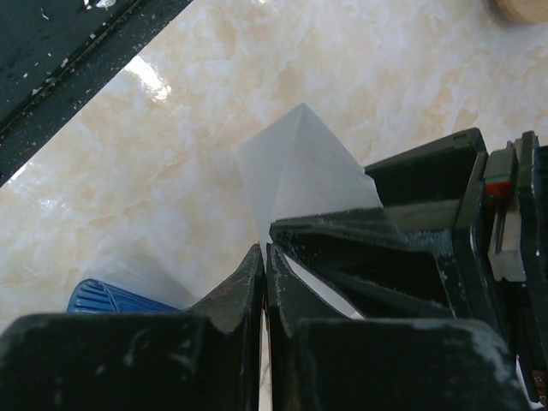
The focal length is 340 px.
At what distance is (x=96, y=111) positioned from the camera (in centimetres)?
21.0

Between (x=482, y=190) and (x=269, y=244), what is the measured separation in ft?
0.267

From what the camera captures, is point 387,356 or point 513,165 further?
point 513,165

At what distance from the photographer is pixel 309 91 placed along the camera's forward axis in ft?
0.863

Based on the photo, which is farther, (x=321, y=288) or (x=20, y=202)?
(x=20, y=202)

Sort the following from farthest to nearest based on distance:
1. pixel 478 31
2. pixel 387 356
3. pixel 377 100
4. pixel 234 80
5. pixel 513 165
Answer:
pixel 478 31, pixel 377 100, pixel 234 80, pixel 513 165, pixel 387 356

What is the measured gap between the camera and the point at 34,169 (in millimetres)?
206

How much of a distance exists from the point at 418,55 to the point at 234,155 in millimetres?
188

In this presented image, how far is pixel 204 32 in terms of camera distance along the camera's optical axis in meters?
0.221

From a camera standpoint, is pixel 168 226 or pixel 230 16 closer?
pixel 230 16

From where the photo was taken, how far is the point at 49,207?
0.708 feet

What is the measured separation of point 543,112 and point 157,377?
49.9 centimetres

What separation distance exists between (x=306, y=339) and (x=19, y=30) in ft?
0.765

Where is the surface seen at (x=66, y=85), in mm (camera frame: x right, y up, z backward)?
(-125, 74, -200)

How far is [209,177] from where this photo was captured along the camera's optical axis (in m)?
0.252

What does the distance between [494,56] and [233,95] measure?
27.3cm

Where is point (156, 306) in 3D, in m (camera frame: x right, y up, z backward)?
(-0.084, -0.070, -0.237)

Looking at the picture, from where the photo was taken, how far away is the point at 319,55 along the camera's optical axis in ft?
0.843

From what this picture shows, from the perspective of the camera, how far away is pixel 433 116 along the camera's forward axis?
0.322 metres

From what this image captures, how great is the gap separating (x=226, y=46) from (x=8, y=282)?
214 millimetres

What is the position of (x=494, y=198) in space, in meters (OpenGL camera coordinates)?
(0.067, 0.003, -0.102)

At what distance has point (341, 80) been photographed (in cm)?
27.1

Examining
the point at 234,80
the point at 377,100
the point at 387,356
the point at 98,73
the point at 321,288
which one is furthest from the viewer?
the point at 377,100
